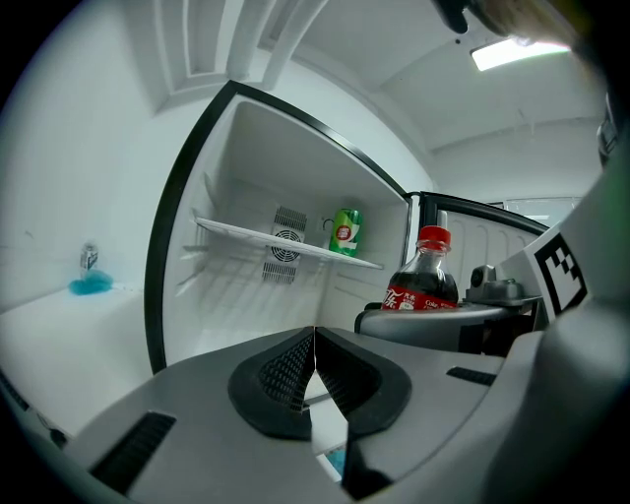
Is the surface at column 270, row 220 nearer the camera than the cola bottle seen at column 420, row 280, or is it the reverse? The cola bottle seen at column 420, row 280
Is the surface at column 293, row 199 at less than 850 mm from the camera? Yes
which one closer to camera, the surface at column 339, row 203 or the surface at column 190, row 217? The surface at column 190, row 217
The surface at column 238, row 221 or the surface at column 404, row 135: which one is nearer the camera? The surface at column 238, row 221
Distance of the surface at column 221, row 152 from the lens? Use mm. About 152 mm
